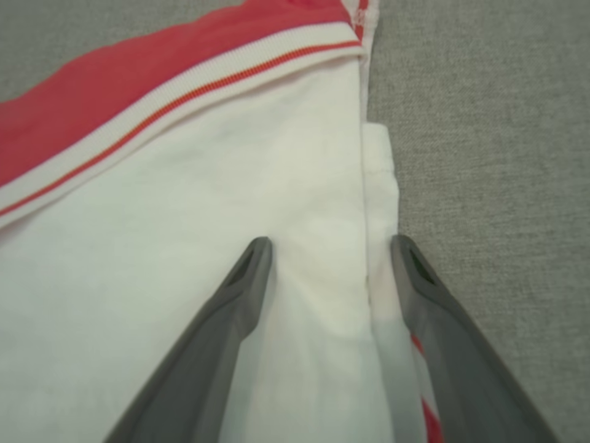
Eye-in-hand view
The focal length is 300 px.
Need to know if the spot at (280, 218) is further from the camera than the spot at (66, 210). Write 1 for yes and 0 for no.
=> 0
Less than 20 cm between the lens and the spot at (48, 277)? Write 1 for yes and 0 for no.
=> 1
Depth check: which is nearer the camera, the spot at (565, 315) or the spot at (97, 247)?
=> The spot at (565, 315) is in front.
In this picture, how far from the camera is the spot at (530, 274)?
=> Somewhere near 8.7 cm.
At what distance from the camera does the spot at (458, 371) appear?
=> Depth: 6.2 cm.
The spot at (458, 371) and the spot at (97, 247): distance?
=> Approximately 12.7 cm.
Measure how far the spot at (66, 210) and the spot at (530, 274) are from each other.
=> Just about 17.1 cm.
